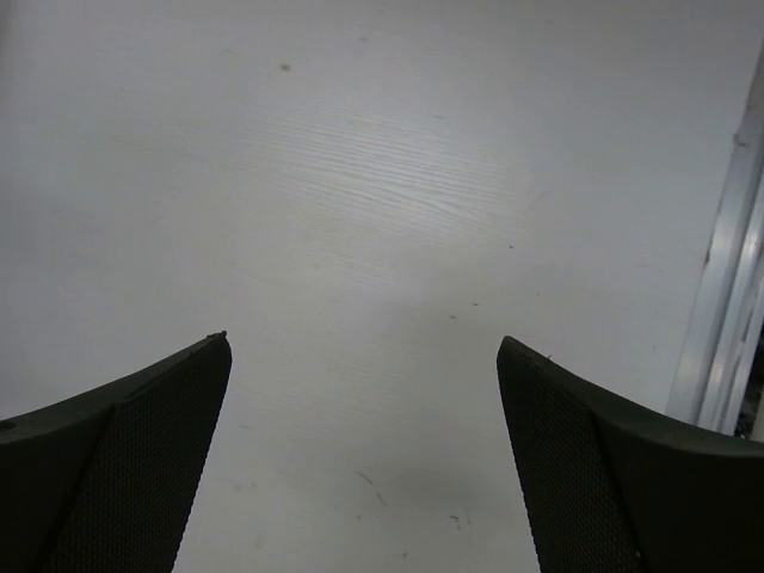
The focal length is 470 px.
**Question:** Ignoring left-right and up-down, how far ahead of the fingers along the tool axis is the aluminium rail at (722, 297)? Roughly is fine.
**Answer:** About 7 inches.

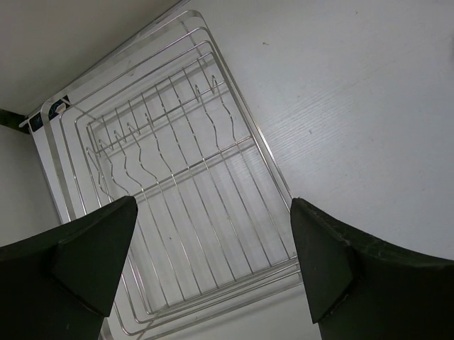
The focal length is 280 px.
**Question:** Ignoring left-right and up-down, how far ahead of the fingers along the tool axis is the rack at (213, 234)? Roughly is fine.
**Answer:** About 5 inches.

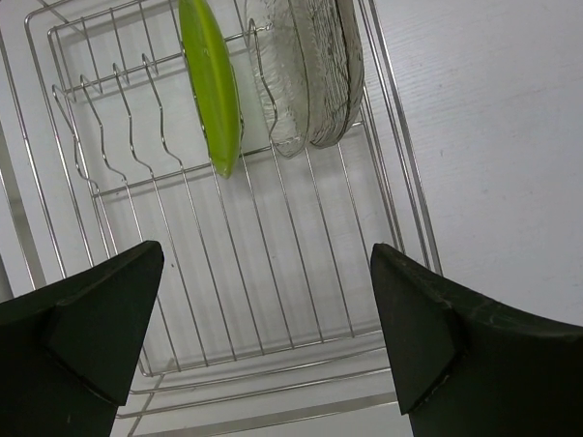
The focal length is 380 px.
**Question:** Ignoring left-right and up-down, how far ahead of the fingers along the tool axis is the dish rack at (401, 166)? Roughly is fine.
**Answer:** About 7 inches.

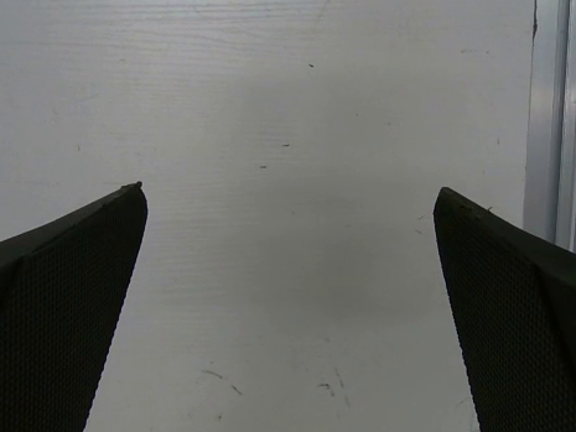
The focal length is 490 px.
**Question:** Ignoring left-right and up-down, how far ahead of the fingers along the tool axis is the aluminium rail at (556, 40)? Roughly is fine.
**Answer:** About 8 inches.

